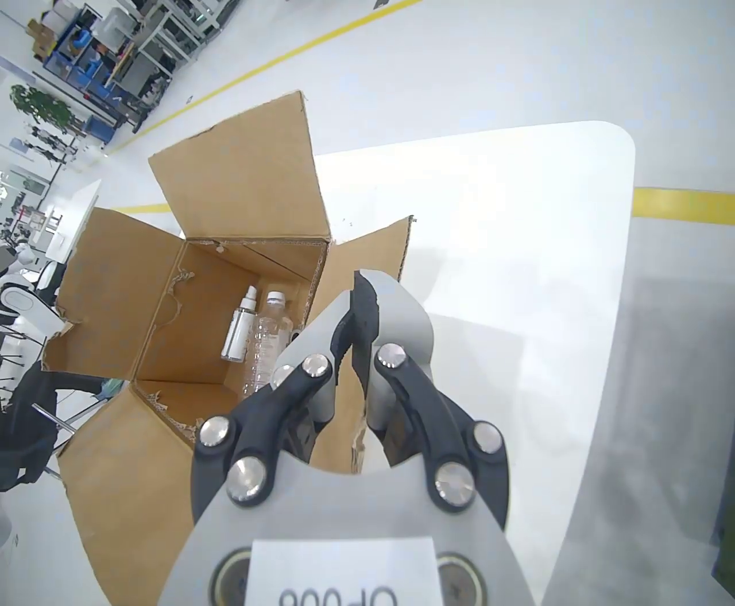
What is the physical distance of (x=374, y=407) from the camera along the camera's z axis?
9.2 cm

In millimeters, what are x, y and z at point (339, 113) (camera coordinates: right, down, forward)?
(-99, -1081, 1603)

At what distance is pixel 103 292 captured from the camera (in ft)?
1.213

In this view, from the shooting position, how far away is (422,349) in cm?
9.5

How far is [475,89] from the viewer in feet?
3.776

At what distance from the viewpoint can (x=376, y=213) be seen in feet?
1.467

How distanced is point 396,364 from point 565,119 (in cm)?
128.6

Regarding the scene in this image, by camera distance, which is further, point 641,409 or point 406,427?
point 641,409

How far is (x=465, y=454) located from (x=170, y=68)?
6.321 m

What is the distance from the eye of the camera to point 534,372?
0.275m

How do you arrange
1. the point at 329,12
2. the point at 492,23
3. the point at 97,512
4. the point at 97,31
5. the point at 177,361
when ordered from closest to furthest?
the point at 97,512
the point at 177,361
the point at 492,23
the point at 329,12
the point at 97,31

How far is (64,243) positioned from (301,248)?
86.54 inches

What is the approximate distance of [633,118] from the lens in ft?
2.588

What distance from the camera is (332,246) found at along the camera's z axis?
24.5 centimetres

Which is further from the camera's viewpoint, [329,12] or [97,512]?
[329,12]

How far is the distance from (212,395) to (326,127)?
5.467 feet

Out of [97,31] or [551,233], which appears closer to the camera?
[551,233]

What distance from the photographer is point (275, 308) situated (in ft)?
1.476

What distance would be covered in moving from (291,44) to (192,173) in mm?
2801

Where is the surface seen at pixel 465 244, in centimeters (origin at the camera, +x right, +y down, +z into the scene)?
(14.2, -6.7, 35.3)

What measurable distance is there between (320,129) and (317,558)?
1931 millimetres

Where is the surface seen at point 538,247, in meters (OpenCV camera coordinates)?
(0.209, -0.056, 0.304)

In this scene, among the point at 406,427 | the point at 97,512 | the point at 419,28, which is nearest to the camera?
the point at 406,427
